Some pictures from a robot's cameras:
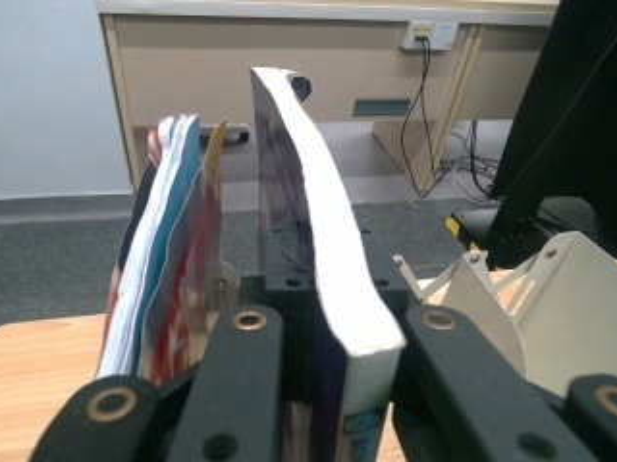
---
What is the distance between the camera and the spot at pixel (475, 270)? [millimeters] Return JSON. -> {"value_mm": 326}
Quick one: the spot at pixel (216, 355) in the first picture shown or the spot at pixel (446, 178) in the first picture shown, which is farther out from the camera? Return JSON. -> {"value": "spot at pixel (446, 178) in the first picture shown"}
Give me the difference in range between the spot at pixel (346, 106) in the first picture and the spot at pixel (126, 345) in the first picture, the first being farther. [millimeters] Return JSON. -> {"value_mm": 1452}
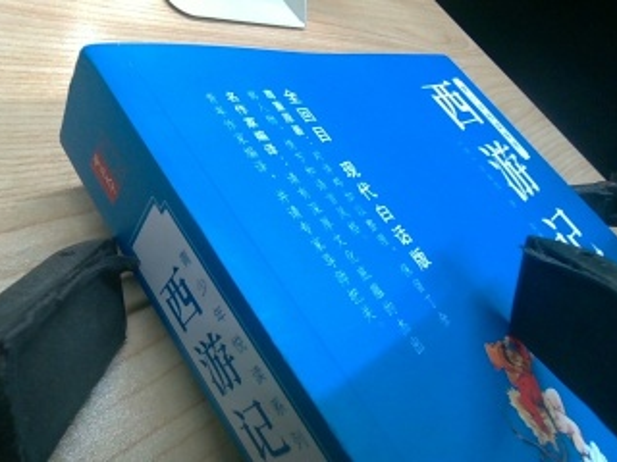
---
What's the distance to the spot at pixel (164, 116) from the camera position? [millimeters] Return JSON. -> {"value_mm": 79}
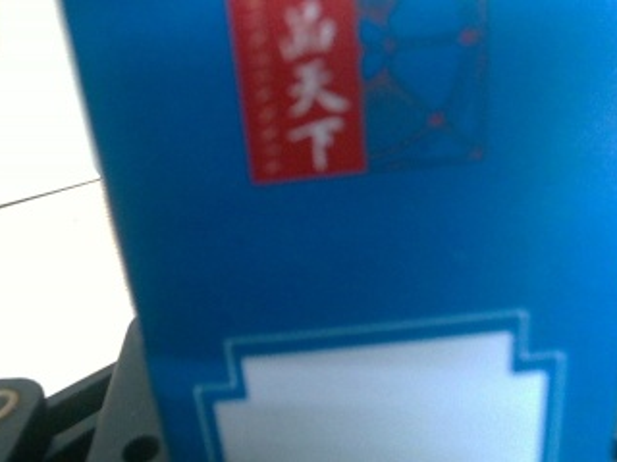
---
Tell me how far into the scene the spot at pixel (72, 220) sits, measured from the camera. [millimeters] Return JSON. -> {"value_mm": 237}
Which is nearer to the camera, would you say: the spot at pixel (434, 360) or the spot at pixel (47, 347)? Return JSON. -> {"value": "spot at pixel (434, 360)"}
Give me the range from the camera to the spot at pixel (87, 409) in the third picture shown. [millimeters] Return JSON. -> {"value_mm": 69}
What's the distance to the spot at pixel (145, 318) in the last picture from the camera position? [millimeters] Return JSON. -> {"value_mm": 45}
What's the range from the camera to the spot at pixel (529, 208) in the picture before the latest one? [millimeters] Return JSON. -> {"value_mm": 144}
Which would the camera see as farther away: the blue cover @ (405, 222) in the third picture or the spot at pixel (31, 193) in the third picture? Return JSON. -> {"value": "spot at pixel (31, 193) in the third picture"}
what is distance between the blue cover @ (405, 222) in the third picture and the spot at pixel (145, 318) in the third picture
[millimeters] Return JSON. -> {"value_mm": 30}
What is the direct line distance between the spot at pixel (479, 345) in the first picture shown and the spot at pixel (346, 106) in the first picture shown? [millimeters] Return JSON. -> {"value_mm": 1544}
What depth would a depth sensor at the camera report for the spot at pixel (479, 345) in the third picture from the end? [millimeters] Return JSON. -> {"value_mm": 67}
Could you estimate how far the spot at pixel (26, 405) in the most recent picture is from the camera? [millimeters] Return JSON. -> {"value_mm": 59}
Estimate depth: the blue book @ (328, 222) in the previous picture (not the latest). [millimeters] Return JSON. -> {"value_mm": 87}
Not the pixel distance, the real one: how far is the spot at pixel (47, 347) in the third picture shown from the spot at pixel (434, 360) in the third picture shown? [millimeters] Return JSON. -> {"value_mm": 196}
